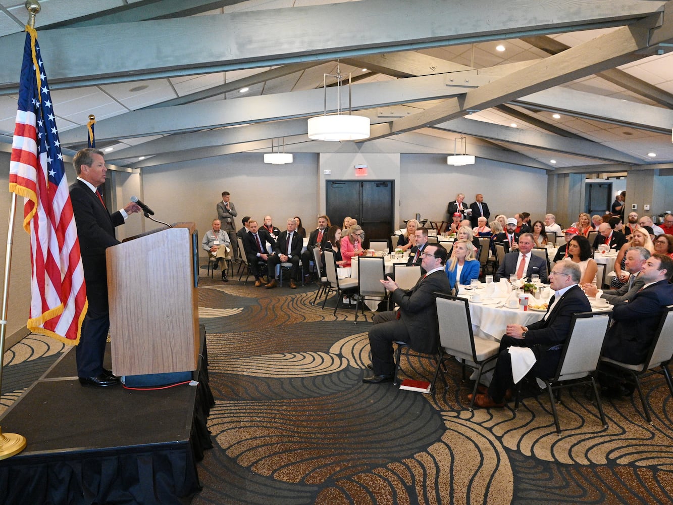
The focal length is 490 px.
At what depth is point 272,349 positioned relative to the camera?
5928 mm

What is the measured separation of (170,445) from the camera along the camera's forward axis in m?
2.71

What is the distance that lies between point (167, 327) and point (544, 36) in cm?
681

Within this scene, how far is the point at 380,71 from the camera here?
316 inches

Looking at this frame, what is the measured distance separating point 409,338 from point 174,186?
1134 cm

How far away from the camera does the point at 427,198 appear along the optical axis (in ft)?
51.6

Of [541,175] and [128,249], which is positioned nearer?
[128,249]

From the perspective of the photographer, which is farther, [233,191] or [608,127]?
[233,191]

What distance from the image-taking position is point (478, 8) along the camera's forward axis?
3.73 metres

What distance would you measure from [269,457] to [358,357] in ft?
7.47

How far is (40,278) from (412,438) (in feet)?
9.14

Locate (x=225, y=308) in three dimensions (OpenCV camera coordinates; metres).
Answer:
(-1.82, 0.92, 8.03)

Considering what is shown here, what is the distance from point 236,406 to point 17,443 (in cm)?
196

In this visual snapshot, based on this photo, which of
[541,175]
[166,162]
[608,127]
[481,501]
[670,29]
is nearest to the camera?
[481,501]

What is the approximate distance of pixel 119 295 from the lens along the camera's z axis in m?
3.07

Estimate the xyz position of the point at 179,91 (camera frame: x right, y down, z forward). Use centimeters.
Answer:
(-199, -204, 621)

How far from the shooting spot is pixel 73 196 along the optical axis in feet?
10.2

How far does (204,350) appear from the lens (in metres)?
4.42

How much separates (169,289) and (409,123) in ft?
25.5

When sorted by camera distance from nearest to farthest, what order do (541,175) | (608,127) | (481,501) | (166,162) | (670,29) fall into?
1. (481,501)
2. (670,29)
3. (608,127)
4. (166,162)
5. (541,175)

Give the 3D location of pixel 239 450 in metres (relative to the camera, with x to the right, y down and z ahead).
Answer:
(-0.71, 1.44, 3.57)

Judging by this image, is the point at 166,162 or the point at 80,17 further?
the point at 166,162

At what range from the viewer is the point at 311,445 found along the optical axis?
144 inches
